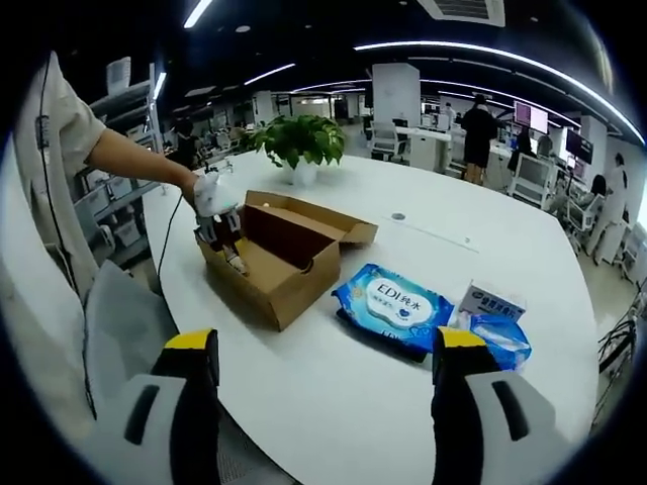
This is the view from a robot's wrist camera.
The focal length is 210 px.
The camera's distance to point 190,284 comes out to 40.1 centimetres.
The camera's distance to point 250,90 comes out to 489.8 centimetres.
The camera's distance to point 367,319 comes out to 28.3 centimetres.
The camera's distance to point 491,313 comes out to 25.1 centimetres.
The camera's distance to point 326,278 comes out to 36.0 centimetres.
The camera's distance to point 268,265 comes out to 44.5 centimetres.
